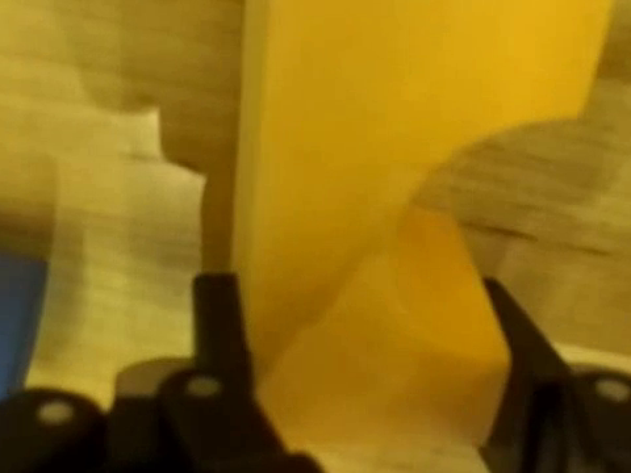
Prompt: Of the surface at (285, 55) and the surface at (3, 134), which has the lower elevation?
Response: the surface at (3, 134)

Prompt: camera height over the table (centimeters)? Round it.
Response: 14 cm

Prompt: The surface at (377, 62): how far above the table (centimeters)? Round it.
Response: 4 cm

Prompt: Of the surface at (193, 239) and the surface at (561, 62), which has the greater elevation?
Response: the surface at (561, 62)

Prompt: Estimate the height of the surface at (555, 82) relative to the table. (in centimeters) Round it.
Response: 3 cm

